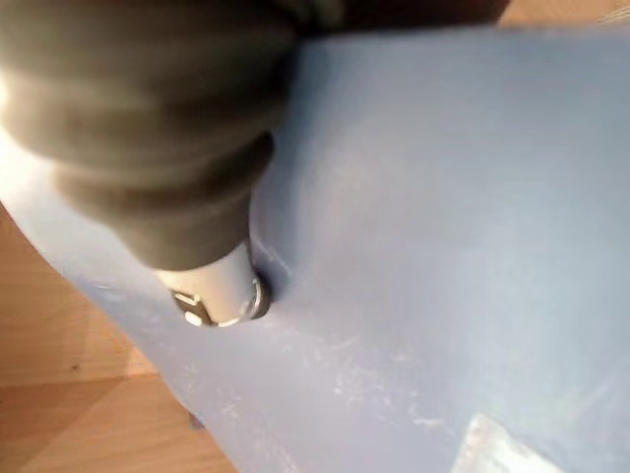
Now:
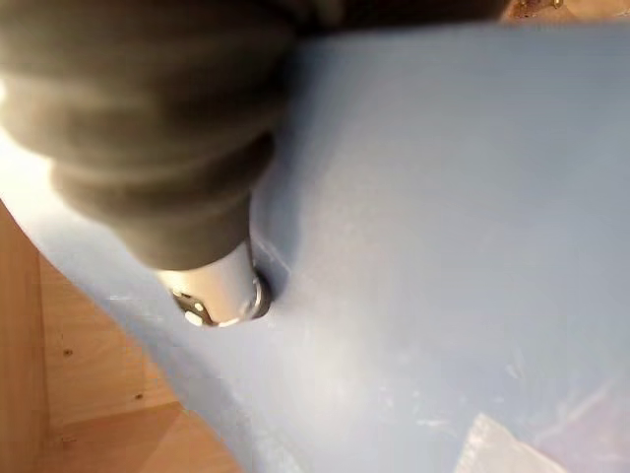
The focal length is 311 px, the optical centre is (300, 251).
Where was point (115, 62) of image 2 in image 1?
on the gripper
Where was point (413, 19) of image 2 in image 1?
on the gripper
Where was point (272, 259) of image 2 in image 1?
moved
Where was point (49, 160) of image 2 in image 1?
on the gripper
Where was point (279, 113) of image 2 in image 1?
on the gripper
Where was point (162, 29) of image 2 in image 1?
on the gripper
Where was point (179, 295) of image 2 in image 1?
on the gripper
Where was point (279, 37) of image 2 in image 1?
on the gripper
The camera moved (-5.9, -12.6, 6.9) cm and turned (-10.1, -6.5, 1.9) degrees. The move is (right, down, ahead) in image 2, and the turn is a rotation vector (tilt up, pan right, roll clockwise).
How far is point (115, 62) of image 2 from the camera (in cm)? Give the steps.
Same point in image 1: it moves with the camera, so can't triangulate
Depth ≈ 4.8 cm
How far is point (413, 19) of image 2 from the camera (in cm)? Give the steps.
Same point in image 1: it moves with the camera, so can't triangulate
Depth ≈ 6.4 cm
